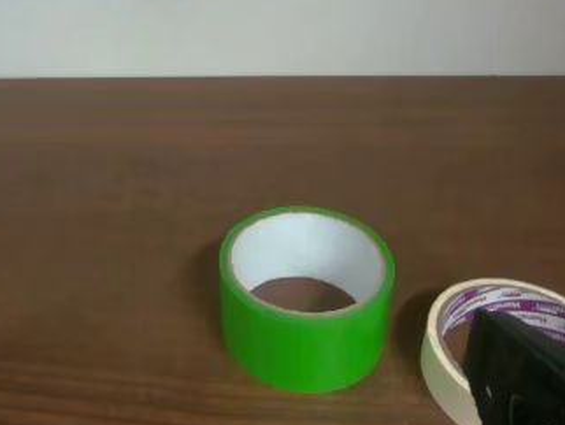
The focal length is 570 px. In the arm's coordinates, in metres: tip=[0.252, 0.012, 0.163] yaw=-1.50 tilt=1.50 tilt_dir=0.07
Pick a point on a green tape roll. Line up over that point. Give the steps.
Green tape roll: at (307, 297)
Going straight down, the gripper lands: below the picture
Gap right in the picture: about 0.056 m
Gap up in the picture: about 0.184 m
Picture right, in the arm's axes = (cos(yaw), sin(yaw)) = (cos(-1.50), sin(-1.50)) = (0.071, -0.997)
Picture up, in the arm's axes = (-sin(yaw), cos(yaw)) = (0.997, 0.071)
Move = gap right * picture right + gap up * picture up = 0.056 * (0.071, -0.997) + 0.184 * (0.997, 0.071) = (0.187, -0.043) m
New position = tip + move = (0.252, 0.012) + (0.187, -0.043) = (0.439, -0.031) m
Distance to move = sqrt(0.187^2 + (-0.043)^2) = 0.192 m
Lined up already (within 0.02 m)? 0.192 >= 0.02, so no
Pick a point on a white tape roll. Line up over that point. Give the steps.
White tape roll: at (443, 352)
Going straight down, the gripper lands: below the picture
Gap right in the picture: about 0.109 m
Gap up in the picture: about 0.122 m
Picture right, in the arm's axes = (cos(yaw), sin(yaw)) = (cos(-1.50), sin(-1.50)) = (0.071, -0.997)
Picture up, in the arm's axes = (-sin(yaw), cos(yaw)) = (0.997, 0.071)
Move = gap right * picture right + gap up * picture up = 0.109 * (0.071, -0.997) + 0.122 * (0.997, 0.071) = (0.129, -0.100) m
New position = tip + move = (0.252, 0.012) + (0.129, -0.100) = (0.381, -0.088) m
Distance to move = sqrt(0.129^2 + (-0.100)^2) = 0.163 m
Lined up already (within 0.02 m)? 0.163 >= 0.02, so no
